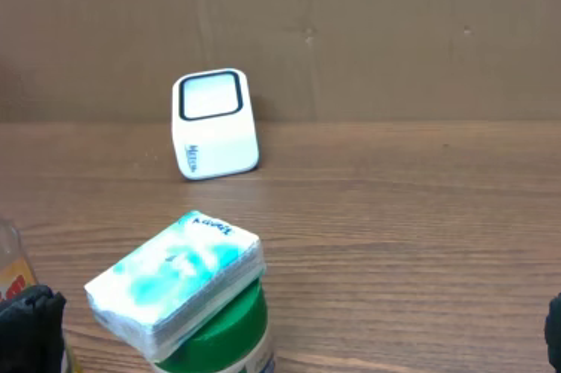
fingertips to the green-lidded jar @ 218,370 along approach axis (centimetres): 9
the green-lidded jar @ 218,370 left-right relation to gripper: left
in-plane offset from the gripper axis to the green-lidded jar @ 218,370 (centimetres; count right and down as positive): -5, 13
